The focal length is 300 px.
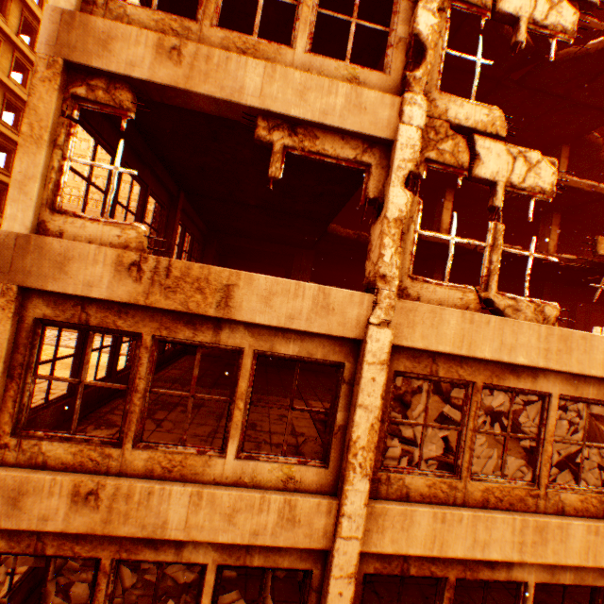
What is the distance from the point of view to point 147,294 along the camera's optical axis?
4.03 metres

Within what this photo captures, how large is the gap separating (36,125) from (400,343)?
571cm

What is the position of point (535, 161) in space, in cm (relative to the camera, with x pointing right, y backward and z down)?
(386, -500, -232)

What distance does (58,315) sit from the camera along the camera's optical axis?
400 centimetres

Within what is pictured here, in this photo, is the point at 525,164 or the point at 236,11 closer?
the point at 525,164

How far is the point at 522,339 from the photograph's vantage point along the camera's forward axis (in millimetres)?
4734

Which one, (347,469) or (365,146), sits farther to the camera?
(365,146)

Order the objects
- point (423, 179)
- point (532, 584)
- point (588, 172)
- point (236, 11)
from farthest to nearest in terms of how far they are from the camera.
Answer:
point (588, 172) > point (423, 179) > point (236, 11) > point (532, 584)

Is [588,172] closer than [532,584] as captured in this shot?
No

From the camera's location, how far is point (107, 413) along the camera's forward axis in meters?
6.08

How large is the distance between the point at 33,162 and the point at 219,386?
704 centimetres

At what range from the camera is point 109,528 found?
3.92 m

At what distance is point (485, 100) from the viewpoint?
11398 millimetres

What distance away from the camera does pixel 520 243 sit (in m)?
17.3

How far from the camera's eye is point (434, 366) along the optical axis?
467 cm

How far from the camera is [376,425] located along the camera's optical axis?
433 centimetres

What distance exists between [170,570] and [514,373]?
7.63 metres

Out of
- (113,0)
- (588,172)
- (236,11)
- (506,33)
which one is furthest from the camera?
(588,172)

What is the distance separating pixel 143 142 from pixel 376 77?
469cm

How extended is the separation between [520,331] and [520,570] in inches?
150

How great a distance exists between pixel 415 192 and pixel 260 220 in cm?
721

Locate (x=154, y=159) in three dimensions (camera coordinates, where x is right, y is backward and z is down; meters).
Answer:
(-3.36, -6.88, -3.23)

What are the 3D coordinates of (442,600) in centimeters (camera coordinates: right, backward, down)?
(216, -466, 461)
